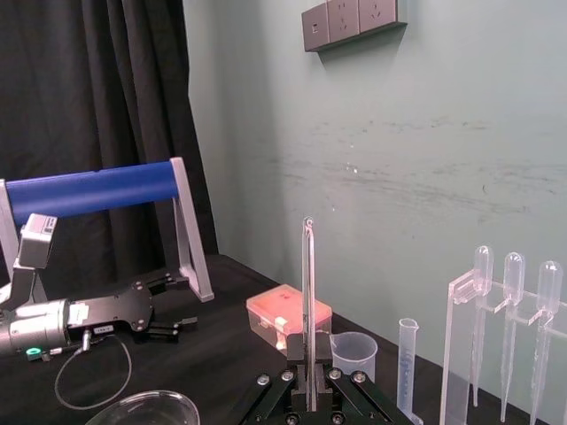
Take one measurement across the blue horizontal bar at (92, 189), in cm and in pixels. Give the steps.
True size ≈ 6.9 cm
Endpoints: (89, 172), (96, 211)
Size in the image = √((96 − 89)² + (211 − 172)²) = 40 px
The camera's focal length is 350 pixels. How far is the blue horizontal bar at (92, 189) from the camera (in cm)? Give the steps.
Depth = focal length × true size / size in the image = 350 × 6.9 / 40 = 60.4 cm
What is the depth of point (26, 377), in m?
0.512
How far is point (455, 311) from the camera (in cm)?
29.9
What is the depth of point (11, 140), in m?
1.087
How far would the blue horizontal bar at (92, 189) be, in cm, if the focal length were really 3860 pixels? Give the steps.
Depth = focal length × true size / size in the image = 3860 × 6.9 / 40 = 665.9 cm
